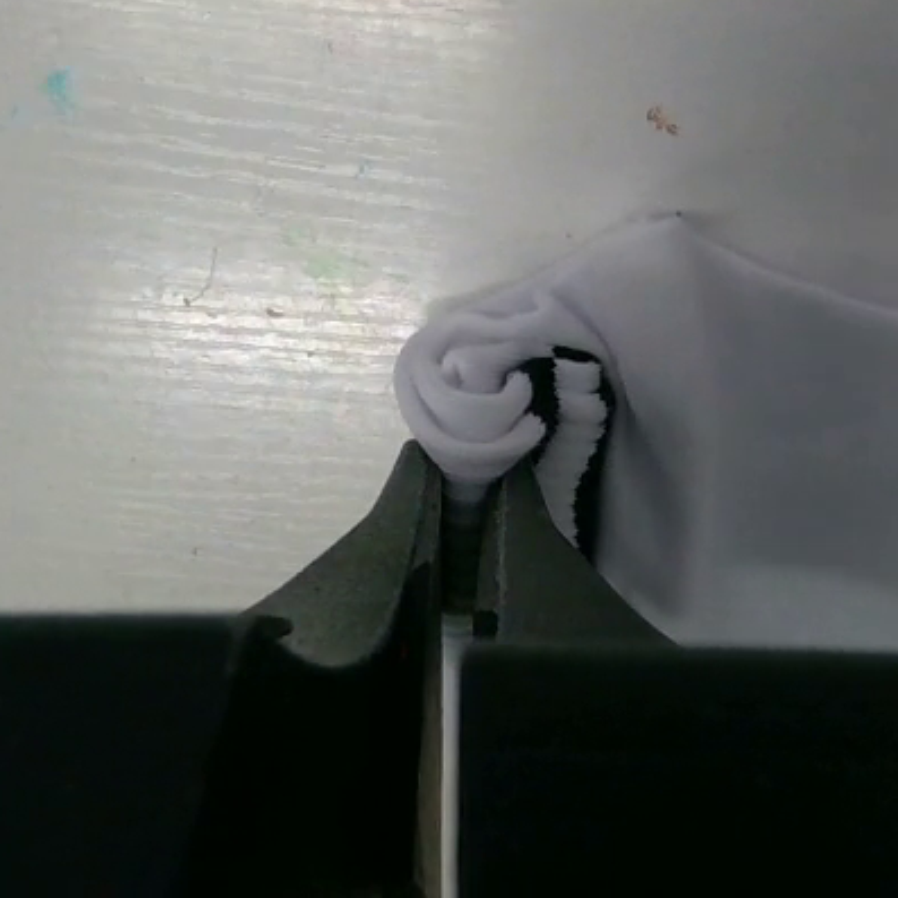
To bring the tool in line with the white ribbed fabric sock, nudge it right.
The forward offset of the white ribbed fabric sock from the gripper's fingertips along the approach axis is 0.3 inches.
